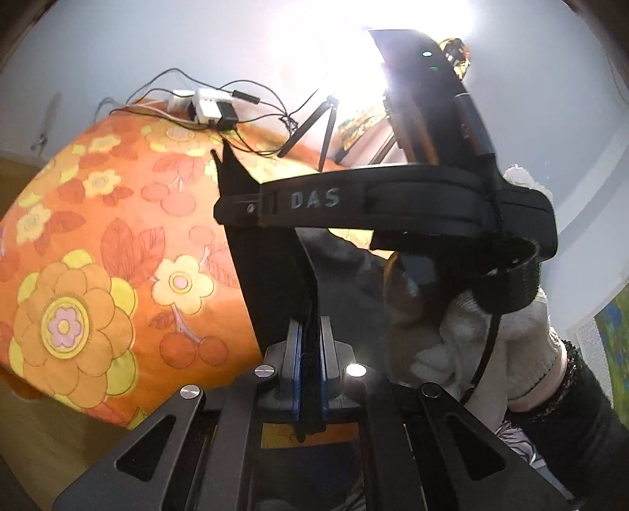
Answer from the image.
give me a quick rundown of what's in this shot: A black gripper reaches in from the bottom toward a black device held by a gloved hand on the right. Behind it is a surface covered in orange floral fabric, with tangled wires and white plugs near its far edge. A bright light glares in front of a pale wall.
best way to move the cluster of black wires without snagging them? Gather them loosely, lift slowly
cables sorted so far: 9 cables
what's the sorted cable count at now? 9 cables have been sorted so far.
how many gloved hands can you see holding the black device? There is one gloved hand visible.
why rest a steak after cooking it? So it keeps its juices
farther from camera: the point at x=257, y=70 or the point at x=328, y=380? the point at x=257, y=70
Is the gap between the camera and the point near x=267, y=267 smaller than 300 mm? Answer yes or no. yes
